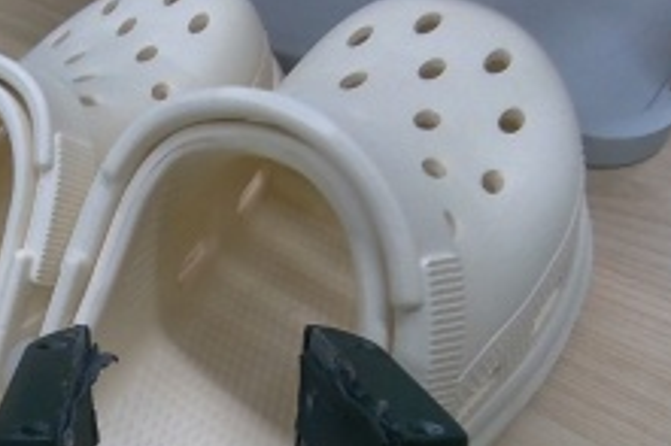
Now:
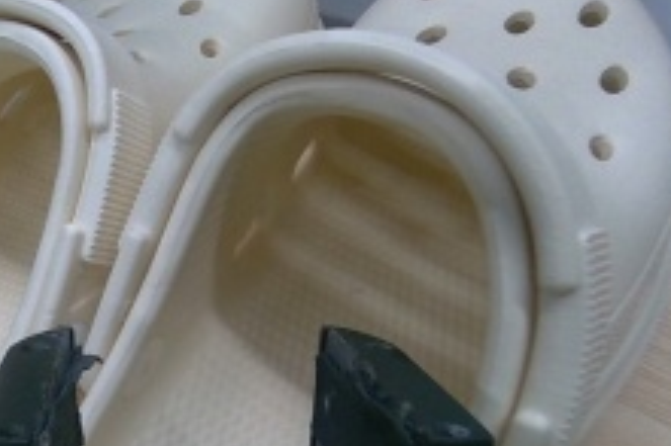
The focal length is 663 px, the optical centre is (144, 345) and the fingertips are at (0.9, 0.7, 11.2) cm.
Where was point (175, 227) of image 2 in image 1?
[107, 253]
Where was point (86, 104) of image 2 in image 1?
[33, 146]
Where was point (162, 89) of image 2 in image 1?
[109, 131]
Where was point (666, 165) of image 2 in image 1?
[556, 197]
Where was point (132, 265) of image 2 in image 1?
[70, 286]
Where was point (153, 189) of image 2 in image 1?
[87, 220]
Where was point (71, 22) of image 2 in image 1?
[20, 76]
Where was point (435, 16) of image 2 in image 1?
[359, 63]
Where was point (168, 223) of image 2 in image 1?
[102, 249]
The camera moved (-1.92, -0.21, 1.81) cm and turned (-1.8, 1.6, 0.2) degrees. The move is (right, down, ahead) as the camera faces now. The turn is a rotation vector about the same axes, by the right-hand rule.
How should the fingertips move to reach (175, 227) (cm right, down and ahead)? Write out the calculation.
Match in image 1: (107, 253)
Lens distortion: small
Corrected for the turn = (107, 253) rotated by (1.8, -1.6, -0.2) degrees = (88, 232)
Parallax in x = 88 - 175 = -87 px
Pixels from centre = 88 - 144 = -56 px
Depth = (focal length × move right - pixels from centre × move ahead) / parallax = (663 × (-1.92) - (-56) × 1.81) / (-87) = (-1272.96 - (-101.36)) / (-87) = -1171.6 / (-87) = 13.5 cm
Right of the camera = (x - centre x) × depth / focal length = (175 - 144) × 13.5 / 663 = 0.6 cm
Down from the camera = (y - centre y) × depth / focal length = (227 - 345) × 13.5 / 663 = -2.4 cm
From the fingertips = (right, down, depth) - fingertips = (0.6, -2.4, 13.5) - (0.9, 0.7, 11.2) = (-0.3, -3.1, 2.3) cm
Would the fingertips close on that exact spot? no
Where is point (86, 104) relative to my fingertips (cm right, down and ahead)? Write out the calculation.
Match in image 1: (33, 146)
Lens distortion: small
Corrected for the turn = (33, 146) rotated by (1.8, -1.6, -0.2) degrees = (12, 122)
Parallax in x = 12 - 86 = -74 px
Pixels from centre = 12 - 144 = -132 px
Depth = (focal length × move right - pixels from centre × move ahead) / parallax = (663 × (-1.92) - (-132) × 1.81) / (-74) = (-1272.96 - (-238.92)) / (-74) = -1034.04 / (-74) = 14.0 cm
Right of the camera = (x - centre x) × depth / focal length = (86 - 144) × 14.0 / 663 = -1.2 cm
Down from the camera = (y - centre y) × depth / focal length = (104 - 345) × 14.0 / 663 = -5.1 cm
From the fingertips = (right, down, depth) - fingertips = (-1.2, -5.1, 14.0) - (0.9, 0.7, 11.2) = (-2.1, -5.8, 2.8) cm
Would the fingertips close on that exact spot? no
